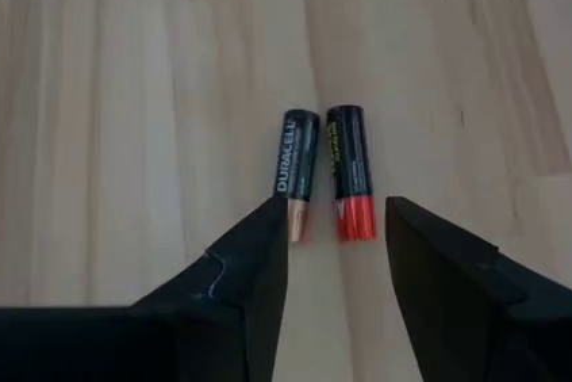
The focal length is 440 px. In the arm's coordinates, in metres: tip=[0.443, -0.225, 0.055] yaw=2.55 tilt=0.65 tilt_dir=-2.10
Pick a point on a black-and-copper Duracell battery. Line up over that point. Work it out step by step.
Black-and-copper Duracell battery: at (302, 123)
Going straight down, the gripper lands at: (328, 234)
Error right in the picture ≈ -0.009 m
Error up in the picture ≈ 0.039 m
Picture right, in the arm's axes = (cos(yaw), sin(yaw)) = (cos(2.55), sin(2.55)) = (-0.830, 0.558)
Picture up, in the arm's axes = (-sin(yaw), cos(yaw)) = (-0.558, -0.830)
Move = error right × picture right + error up × picture up = -0.009 × (-0.830, 0.558) + 0.039 × (-0.558, -0.830) = (-0.014, -0.037) m
New position = tip + move = (0.443, -0.225) + (-0.014, -0.037) = (0.429, -0.262) m
Length of the move = √((-0.014)² + (-0.037)²) = 0.040 m
Lined up before the move (within 0.02 m)? 0.040 ≥ 0.02, so no
